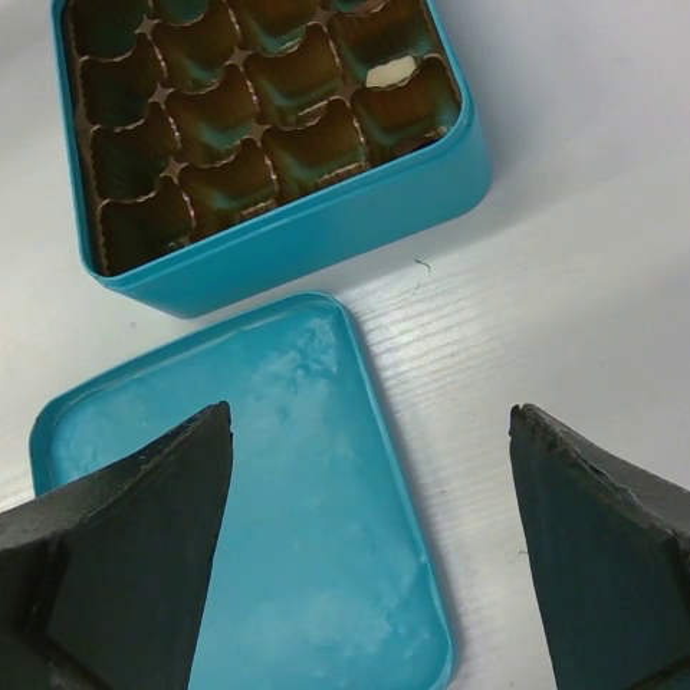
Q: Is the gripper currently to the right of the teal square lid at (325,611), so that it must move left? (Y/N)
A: Y
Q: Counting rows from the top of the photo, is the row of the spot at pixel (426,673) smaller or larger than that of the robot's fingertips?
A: larger
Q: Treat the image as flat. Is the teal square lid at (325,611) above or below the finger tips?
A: below
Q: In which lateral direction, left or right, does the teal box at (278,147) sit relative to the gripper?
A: left
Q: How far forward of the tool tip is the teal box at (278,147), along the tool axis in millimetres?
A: 164 mm
